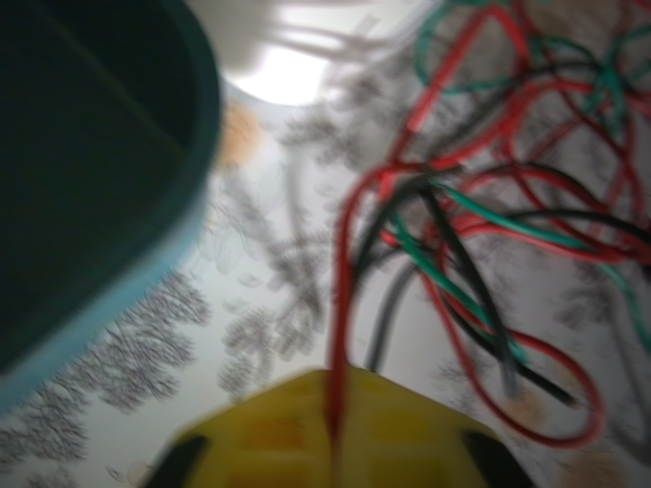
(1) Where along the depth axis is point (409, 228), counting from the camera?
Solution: Approximately 0.164 metres.
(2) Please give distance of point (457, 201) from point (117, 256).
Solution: Approximately 0.117 metres.
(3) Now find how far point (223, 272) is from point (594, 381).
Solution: Approximately 0.153 metres.
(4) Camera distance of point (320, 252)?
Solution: Approximately 0.155 metres.
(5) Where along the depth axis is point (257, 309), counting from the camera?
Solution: Approximately 0.146 metres.
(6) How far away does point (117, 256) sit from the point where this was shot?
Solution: Approximately 0.081 metres.
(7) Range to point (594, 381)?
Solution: Approximately 0.158 metres.
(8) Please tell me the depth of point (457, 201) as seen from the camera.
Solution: Approximately 0.150 metres.
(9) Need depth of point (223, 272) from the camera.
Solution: Approximately 0.148 metres.
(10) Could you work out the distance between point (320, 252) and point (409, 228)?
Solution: Approximately 0.039 metres.
